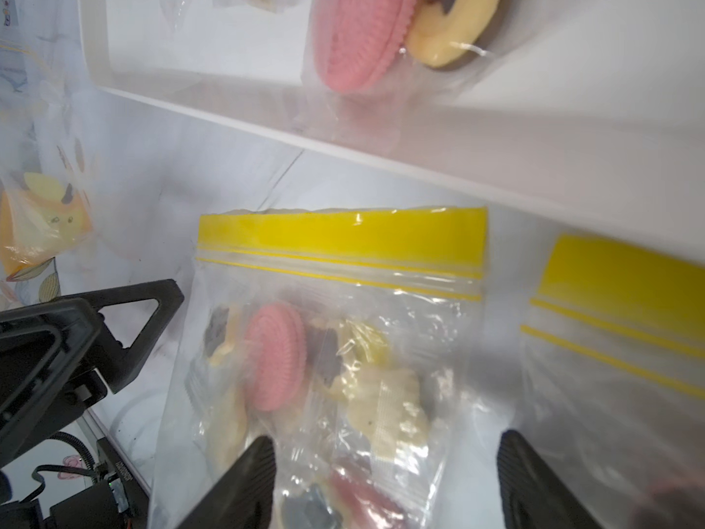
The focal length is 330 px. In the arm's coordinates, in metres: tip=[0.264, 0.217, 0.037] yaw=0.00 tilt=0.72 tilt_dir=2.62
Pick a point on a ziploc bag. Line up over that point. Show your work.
Ziploc bag: at (335, 303)
Where the gripper would land: (427, 421)
Offset right in the image ≈ -0.043 m
Offset up in the image ≈ 0.034 m
Image right, in the arm's axes = (cos(yaw), sin(yaw)) = (cos(0.00), sin(0.00)) = (1.000, 0.000)
Image up, in the arm's axes = (-sin(yaw), cos(yaw)) = (0.000, 1.000)
Move = offset right × image right + offset up × image up = -0.043 × (1.000, 0.000) + 0.034 × (0.000, 1.000) = (-0.043, 0.034) m
Target = tip + move = (0.264, 0.217) + (-0.043, 0.034) = (0.221, 0.251) m
Distance to move = √((-0.043)² + 0.034²) = 0.055 m
Lined up already (within 0.02 m)? 0.055 ≥ 0.02, so no
